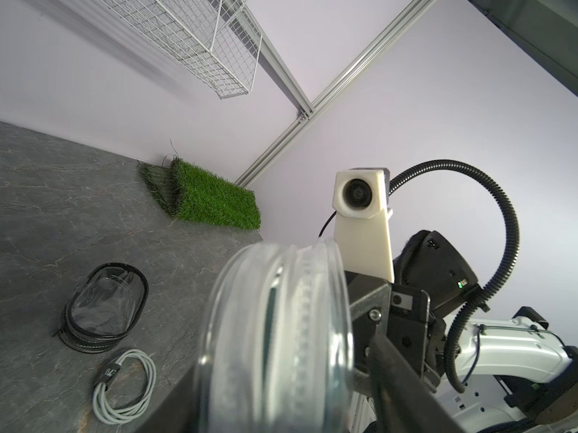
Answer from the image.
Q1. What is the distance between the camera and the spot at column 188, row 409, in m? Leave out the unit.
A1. 0.064

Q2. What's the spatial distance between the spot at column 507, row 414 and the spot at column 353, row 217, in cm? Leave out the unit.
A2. 41.4

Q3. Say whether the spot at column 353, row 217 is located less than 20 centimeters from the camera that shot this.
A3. Yes

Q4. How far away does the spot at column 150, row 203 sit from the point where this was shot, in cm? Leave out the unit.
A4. 53.3

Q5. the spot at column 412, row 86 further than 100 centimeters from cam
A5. No

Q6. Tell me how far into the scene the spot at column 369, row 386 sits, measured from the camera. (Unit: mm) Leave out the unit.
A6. 82

